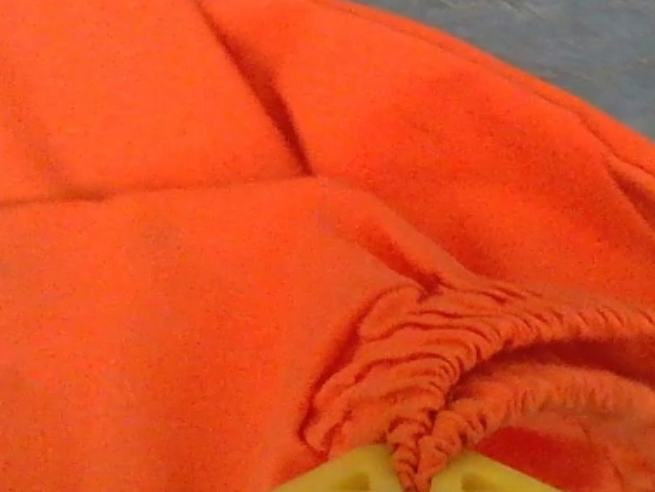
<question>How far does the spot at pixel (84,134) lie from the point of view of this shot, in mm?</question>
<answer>About 258 mm.</answer>
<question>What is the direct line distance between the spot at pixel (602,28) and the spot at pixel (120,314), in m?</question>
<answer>About 0.201 m.</answer>
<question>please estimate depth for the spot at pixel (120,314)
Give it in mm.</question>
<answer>About 244 mm.</answer>
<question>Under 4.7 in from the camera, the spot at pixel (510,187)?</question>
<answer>No.</answer>
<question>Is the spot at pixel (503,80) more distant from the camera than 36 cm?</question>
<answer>No.</answer>
